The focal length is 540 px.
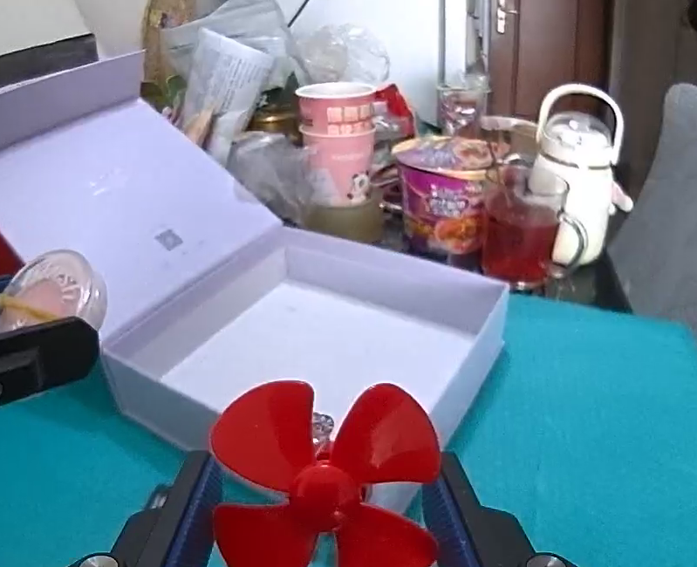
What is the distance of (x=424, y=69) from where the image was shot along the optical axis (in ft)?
3.420

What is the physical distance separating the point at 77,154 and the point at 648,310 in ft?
2.596

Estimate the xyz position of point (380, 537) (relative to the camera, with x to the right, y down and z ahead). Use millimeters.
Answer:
(7, 52, 102)

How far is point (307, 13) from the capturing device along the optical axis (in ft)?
3.323

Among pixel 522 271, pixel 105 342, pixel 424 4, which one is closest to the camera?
pixel 105 342

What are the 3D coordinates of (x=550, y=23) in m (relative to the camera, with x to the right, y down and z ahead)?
(1.444, -1.871, 3.333)

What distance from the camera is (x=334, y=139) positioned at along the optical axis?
0.558m

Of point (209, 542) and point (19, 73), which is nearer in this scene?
point (209, 542)

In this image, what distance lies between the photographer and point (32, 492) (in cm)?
29.8

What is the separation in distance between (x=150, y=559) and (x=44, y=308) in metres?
0.110

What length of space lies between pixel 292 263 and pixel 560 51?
3691 mm

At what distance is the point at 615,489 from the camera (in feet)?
0.982

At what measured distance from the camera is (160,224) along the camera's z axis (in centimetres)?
43.4

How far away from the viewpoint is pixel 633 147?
3.050 m

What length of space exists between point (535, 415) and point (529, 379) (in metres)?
0.040

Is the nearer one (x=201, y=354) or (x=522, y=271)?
(x=201, y=354)

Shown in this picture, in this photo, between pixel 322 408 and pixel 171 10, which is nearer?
pixel 322 408

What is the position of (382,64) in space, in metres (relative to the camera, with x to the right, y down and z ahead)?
(0.057, -0.355, 0.822)

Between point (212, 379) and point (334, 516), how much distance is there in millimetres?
318

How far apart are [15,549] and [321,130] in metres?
0.477

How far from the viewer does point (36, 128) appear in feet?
1.393

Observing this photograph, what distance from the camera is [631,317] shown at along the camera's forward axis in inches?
17.66

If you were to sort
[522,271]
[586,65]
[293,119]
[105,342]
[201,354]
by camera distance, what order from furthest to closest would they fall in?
[586,65] → [293,119] → [522,271] → [201,354] → [105,342]
